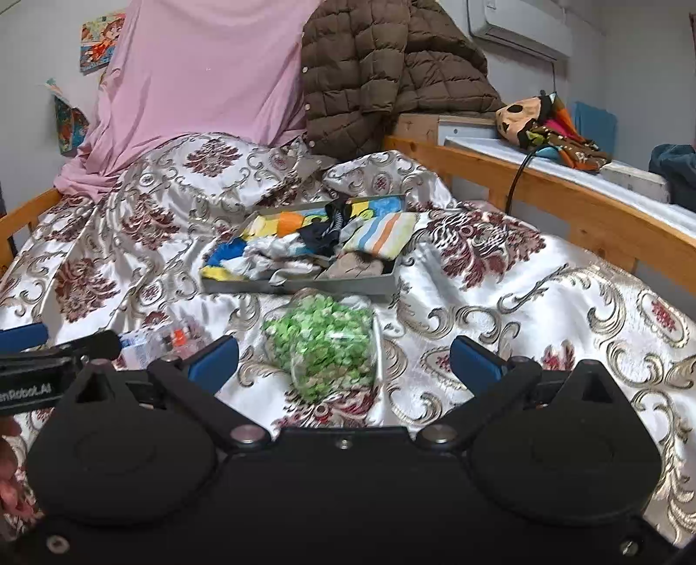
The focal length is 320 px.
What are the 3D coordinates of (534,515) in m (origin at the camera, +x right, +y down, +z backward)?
(0.030, 0.037, -0.037)

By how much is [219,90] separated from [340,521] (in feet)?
4.733

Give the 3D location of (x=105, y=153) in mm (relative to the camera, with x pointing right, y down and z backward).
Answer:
(-955, -519, -895)

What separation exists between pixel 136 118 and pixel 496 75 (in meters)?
1.831

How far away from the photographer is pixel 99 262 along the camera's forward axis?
646 mm

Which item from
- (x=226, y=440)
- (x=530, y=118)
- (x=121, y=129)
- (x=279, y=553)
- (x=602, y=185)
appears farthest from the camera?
(x=121, y=129)

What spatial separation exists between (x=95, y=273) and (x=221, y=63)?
998 millimetres

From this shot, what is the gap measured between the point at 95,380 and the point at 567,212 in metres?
0.626

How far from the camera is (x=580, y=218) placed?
0.444 m

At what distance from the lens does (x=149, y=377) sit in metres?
0.081

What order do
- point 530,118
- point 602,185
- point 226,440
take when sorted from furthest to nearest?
1. point 530,118
2. point 602,185
3. point 226,440

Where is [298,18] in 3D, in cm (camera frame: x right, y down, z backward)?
(-24.5, -122.6, -107.1)

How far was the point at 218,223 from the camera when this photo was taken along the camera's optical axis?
34.08 inches

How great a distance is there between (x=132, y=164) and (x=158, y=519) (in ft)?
4.416

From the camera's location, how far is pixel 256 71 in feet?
3.603

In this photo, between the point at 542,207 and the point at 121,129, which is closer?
the point at 542,207

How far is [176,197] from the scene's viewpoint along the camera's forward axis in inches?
34.60

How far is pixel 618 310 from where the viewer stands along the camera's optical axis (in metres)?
0.317

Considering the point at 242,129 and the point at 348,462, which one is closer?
the point at 348,462

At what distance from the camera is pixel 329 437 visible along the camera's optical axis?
61 mm

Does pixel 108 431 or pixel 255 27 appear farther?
pixel 255 27

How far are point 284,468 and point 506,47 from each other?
8.214ft

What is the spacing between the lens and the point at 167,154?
1.029 metres
